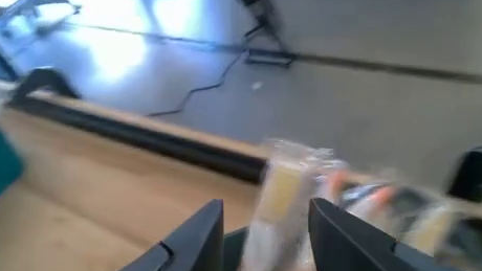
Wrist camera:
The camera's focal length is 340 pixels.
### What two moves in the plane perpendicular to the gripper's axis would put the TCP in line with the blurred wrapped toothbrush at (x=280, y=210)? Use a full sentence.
The alignment correction needed for the blurred wrapped toothbrush at (x=280, y=210) in gripper coordinates is 0.5 inches right and 1.8 inches down.

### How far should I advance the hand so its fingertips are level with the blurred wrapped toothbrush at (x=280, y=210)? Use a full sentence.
The forward distance from the fingertips along the tool axis to the blurred wrapped toothbrush at (x=280, y=210) is 3.1 inches.

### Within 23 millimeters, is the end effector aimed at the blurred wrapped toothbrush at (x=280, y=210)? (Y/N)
N.

